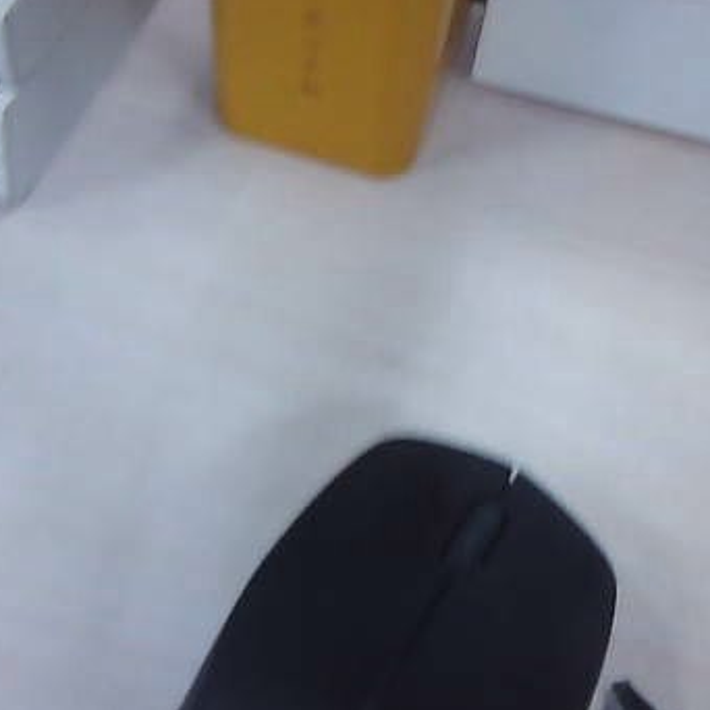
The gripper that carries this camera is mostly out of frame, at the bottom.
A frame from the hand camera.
Question: Moving forward 9 centimeters along where it's aimed, does the hand stay short of the mouse? Return JSON.
Answer: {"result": false}

Question: Say whether the mouse is left of the gripper. Return JSON.
Answer: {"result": false}

